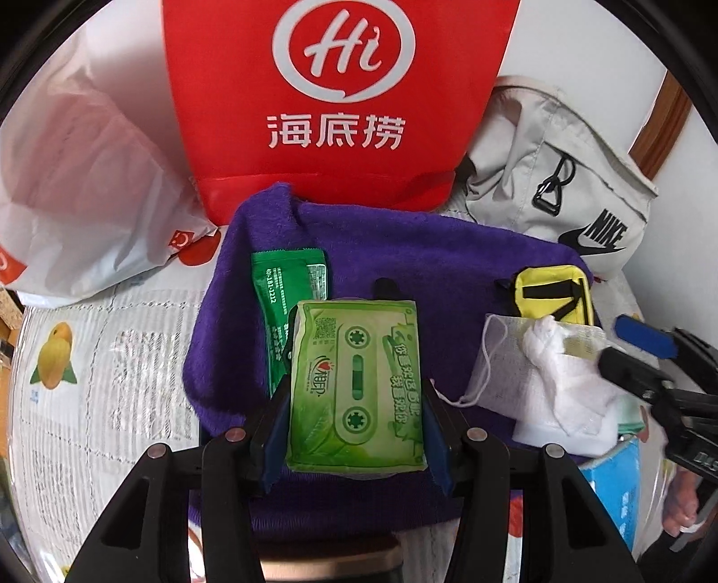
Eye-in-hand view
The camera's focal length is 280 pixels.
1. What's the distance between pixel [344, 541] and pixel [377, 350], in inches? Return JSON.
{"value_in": 3.5}
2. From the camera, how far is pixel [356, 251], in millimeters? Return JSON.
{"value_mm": 215}
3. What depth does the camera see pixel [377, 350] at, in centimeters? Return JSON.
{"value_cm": 10.8}
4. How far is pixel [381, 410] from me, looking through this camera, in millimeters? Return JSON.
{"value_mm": 97}
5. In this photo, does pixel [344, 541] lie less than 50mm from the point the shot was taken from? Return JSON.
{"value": false}
